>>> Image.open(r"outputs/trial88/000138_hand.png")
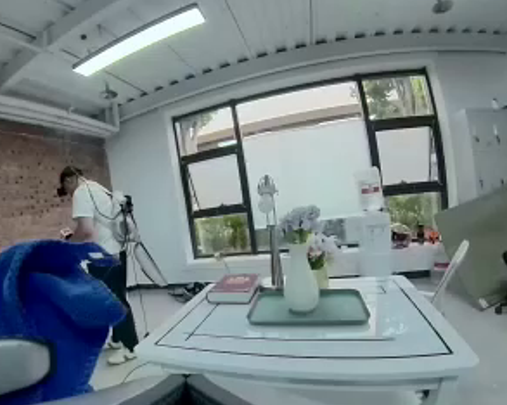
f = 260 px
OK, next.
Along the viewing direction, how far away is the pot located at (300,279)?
2.4 feet.
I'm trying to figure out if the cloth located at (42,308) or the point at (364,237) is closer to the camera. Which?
The cloth located at (42,308).
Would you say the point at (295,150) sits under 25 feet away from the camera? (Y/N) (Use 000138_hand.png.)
Y.
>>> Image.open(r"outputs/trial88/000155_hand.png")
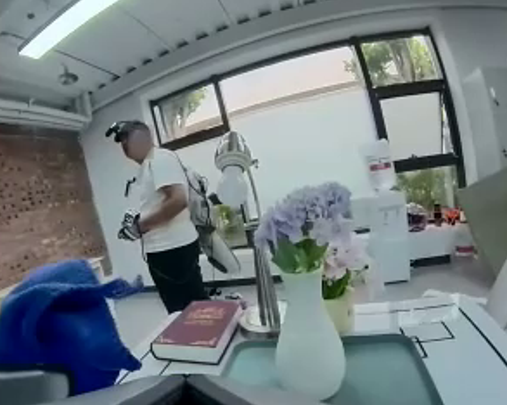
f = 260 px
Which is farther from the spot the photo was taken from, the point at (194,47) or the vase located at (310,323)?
The point at (194,47).
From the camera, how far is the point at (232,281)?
9.8 feet.
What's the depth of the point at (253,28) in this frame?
8.8 feet.
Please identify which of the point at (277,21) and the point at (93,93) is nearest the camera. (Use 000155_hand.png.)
The point at (277,21).
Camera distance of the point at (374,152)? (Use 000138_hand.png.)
10.9 feet.
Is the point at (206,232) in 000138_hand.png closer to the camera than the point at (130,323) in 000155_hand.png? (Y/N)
N.
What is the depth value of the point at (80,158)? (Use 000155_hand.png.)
10.5 feet.
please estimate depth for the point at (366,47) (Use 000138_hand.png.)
9.8 feet.
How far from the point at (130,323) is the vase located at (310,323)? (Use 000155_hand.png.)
8.7 feet.
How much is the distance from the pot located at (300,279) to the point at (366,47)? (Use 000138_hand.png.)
10.8 feet.
